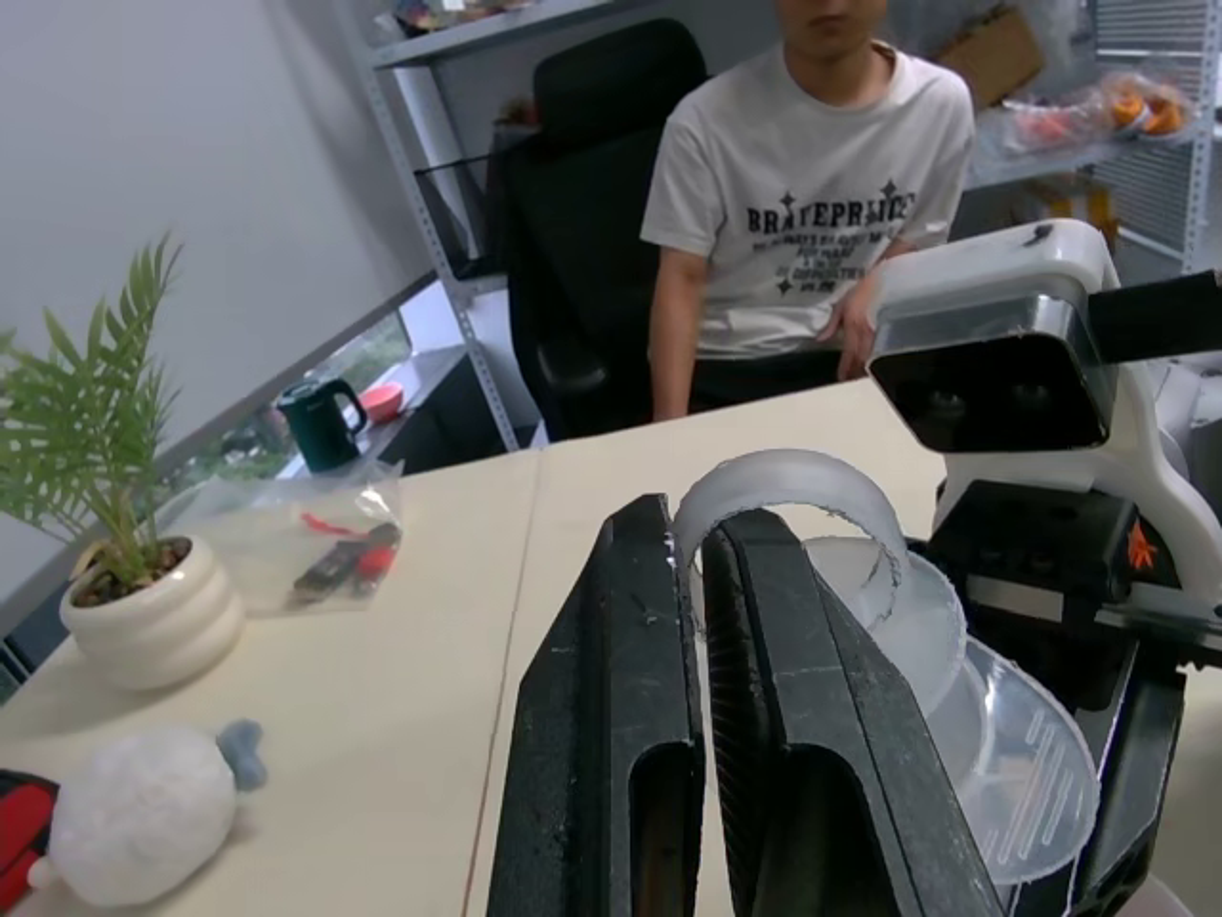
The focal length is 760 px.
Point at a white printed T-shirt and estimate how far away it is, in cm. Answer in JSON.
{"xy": [812, 191], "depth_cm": 106.7}
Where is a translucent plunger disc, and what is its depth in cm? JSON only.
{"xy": [932, 627], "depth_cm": 10.2}
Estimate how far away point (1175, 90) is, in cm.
129.7
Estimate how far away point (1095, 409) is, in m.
0.146
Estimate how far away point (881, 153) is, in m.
1.049
